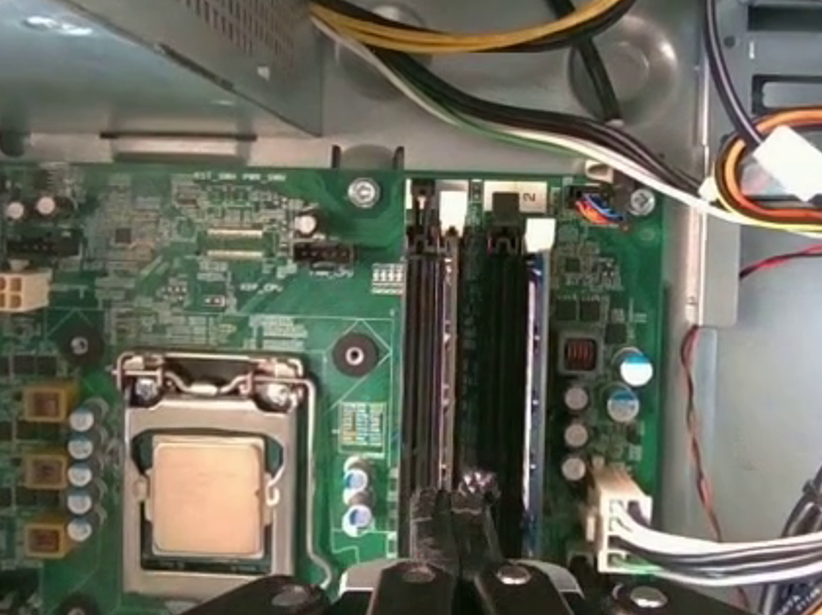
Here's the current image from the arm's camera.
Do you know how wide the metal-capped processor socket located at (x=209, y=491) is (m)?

0.031 metres

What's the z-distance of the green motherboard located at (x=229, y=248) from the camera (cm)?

20.7 centimetres

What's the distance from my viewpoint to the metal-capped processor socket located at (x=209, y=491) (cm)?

20.2 centimetres

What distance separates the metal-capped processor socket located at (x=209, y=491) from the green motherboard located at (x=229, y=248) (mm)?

64 millimetres

